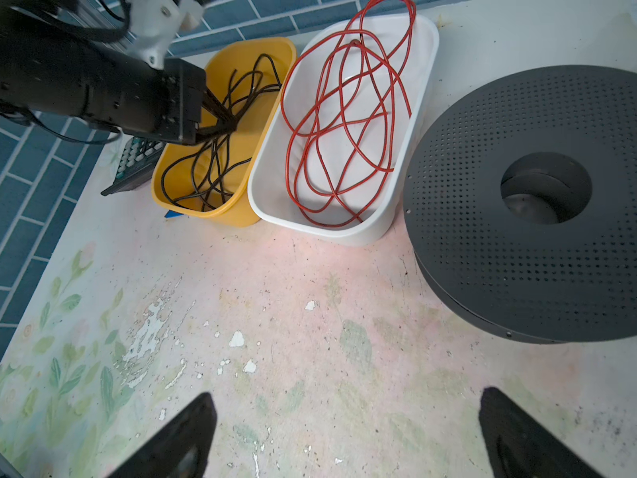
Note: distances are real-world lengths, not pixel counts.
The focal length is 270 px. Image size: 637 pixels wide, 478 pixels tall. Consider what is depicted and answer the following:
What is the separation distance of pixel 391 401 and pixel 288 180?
249 mm

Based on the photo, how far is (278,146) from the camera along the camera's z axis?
1.085 ft

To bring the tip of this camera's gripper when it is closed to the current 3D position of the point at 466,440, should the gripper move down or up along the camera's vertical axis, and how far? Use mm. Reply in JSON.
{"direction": "down", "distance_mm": 99}

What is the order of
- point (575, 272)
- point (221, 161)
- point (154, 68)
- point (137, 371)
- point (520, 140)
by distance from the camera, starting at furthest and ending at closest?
point (221, 161) → point (137, 371) → point (154, 68) → point (520, 140) → point (575, 272)

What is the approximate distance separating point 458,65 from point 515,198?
178mm

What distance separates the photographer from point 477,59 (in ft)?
1.018

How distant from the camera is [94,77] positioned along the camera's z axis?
8.69 inches

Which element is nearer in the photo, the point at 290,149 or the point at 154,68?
the point at 154,68

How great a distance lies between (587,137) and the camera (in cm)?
17.6

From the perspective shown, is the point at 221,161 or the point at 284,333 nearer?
the point at 284,333

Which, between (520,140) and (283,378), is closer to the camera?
(520,140)

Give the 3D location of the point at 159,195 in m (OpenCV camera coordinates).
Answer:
(-0.204, -0.051, 0.375)

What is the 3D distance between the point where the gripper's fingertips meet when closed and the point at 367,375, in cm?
17.7

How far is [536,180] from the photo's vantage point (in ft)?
0.709

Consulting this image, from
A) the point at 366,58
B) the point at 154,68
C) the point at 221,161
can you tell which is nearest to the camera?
the point at 154,68

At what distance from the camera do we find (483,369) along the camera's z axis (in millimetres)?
212

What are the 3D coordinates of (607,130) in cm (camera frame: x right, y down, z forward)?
(20.2, -7.2, 17.2)

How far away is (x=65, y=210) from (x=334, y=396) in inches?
27.20

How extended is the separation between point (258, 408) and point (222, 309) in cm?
11.9

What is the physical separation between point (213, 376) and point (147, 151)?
375 millimetres

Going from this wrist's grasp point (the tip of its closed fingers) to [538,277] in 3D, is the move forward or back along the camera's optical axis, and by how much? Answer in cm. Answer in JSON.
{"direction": "forward", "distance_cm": 7.1}

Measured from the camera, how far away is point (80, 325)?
1.511ft

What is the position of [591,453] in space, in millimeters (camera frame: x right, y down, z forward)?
(196, 144, 168)

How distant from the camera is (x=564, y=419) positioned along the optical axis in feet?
0.590

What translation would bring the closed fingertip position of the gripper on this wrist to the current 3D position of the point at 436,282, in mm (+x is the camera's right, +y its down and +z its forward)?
(78, -24, 96)

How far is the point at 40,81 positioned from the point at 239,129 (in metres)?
0.261

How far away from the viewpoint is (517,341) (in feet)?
0.680
